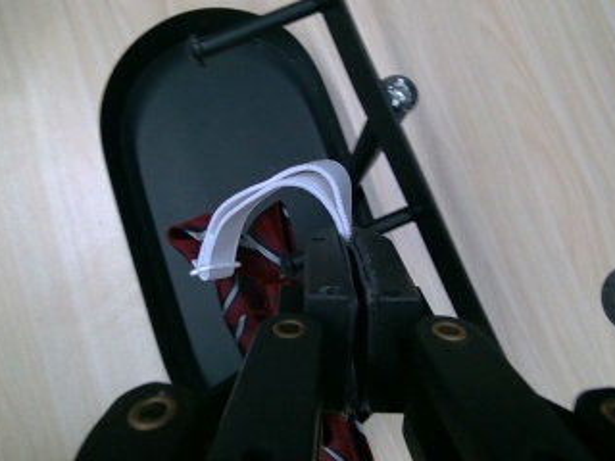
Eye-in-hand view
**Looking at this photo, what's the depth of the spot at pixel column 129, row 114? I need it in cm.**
~30.3 cm

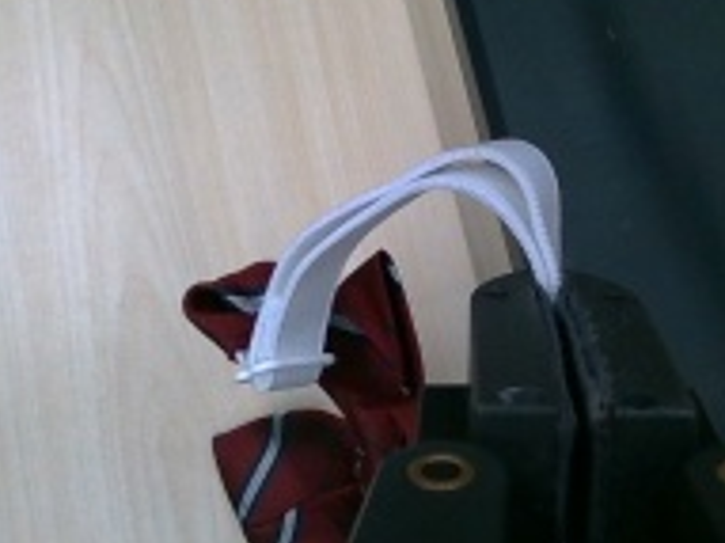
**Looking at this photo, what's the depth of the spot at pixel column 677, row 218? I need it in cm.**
~28.6 cm

